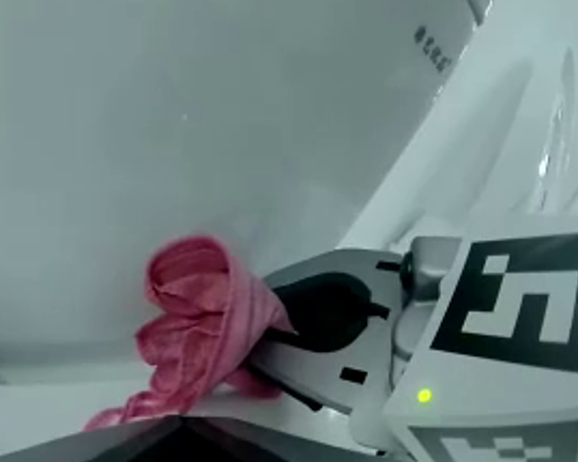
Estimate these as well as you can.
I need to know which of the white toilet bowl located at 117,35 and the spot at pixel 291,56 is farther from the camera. The spot at pixel 291,56.
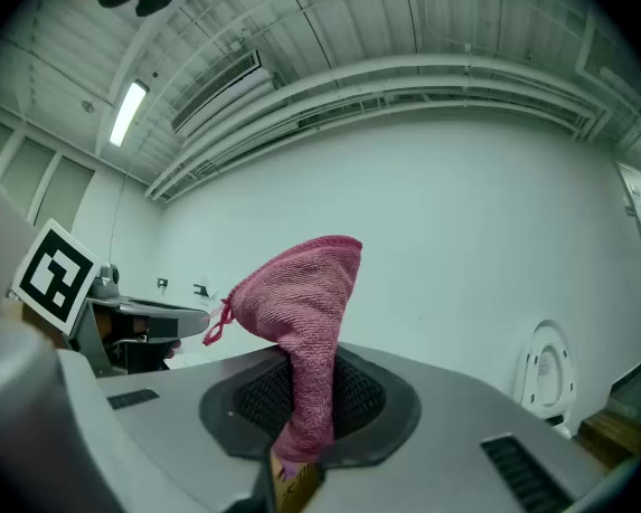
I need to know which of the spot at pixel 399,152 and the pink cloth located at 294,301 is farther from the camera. The spot at pixel 399,152.
